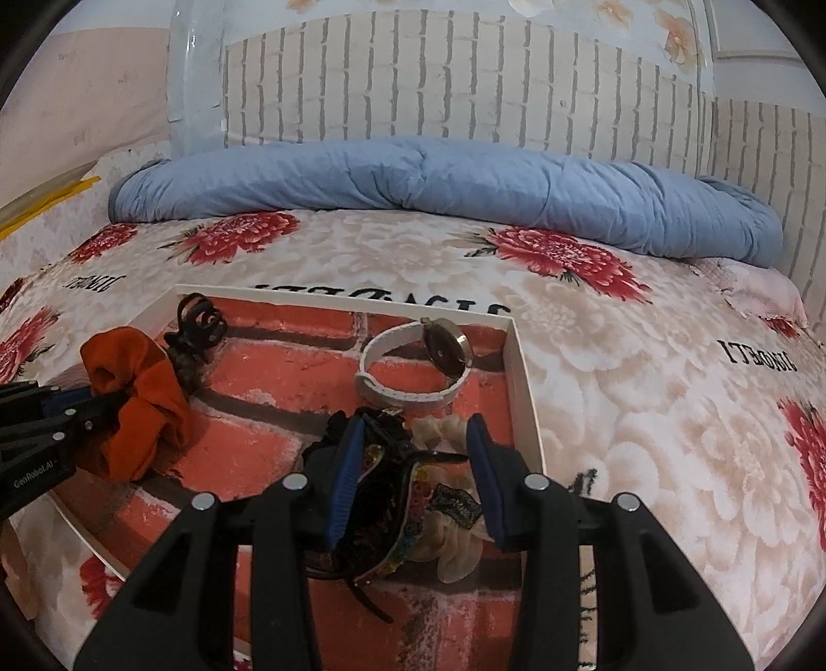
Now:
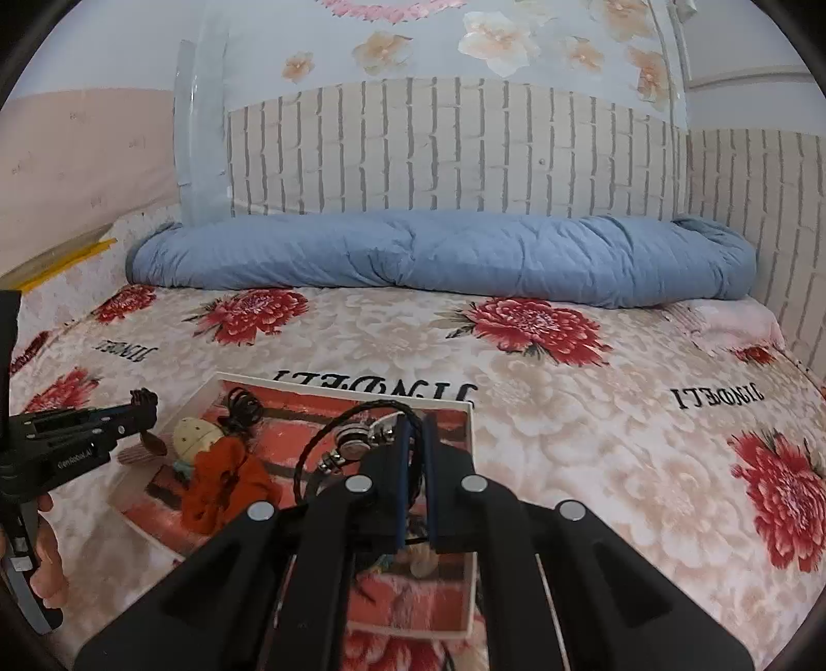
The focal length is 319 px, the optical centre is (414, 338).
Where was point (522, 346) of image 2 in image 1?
[555, 271]
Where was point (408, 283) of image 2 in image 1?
[417, 204]
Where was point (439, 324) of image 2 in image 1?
[454, 243]
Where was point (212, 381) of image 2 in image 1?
[169, 294]
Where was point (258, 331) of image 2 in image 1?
[239, 249]
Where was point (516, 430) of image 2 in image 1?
[566, 363]
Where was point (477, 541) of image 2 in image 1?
on the gripper
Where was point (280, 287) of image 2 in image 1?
[270, 210]
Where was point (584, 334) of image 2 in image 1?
[619, 271]
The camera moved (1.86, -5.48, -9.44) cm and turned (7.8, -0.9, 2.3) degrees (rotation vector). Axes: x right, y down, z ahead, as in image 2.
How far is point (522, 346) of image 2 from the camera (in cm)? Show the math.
Same point in image 1: (555, 271)
Lens distortion: too large to triangulate
Depth by eye ~ 48.5 cm
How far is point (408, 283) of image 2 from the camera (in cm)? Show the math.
Same point in image 1: (417, 204)
Lens distortion: too large to triangulate
Depth by eye ~ 69.1 cm
